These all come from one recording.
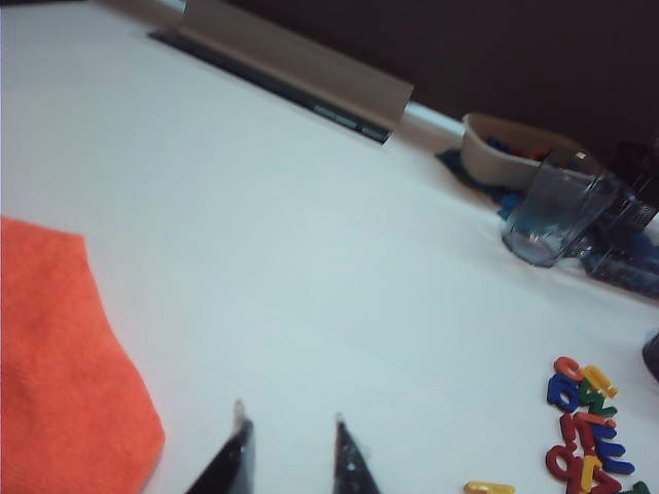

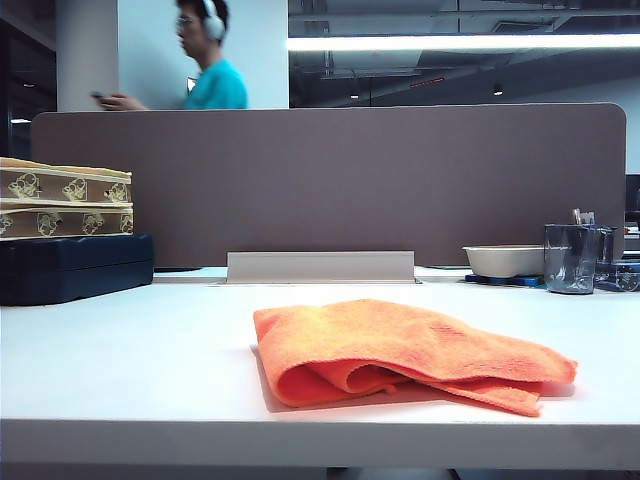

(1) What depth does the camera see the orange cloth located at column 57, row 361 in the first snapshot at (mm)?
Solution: About 208 millimetres.
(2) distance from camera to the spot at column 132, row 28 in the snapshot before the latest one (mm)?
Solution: About 453 millimetres.
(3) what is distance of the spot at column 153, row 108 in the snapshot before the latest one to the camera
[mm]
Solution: About 381 millimetres.
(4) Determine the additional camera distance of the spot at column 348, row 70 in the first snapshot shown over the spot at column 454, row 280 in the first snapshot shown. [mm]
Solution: About 166 millimetres.
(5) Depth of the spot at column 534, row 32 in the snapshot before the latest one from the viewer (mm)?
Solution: About 560 millimetres.
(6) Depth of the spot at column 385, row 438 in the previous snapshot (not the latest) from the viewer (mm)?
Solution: About 253 millimetres.
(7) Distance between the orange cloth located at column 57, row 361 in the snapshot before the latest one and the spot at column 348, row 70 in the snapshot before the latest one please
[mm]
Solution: About 418 millimetres.
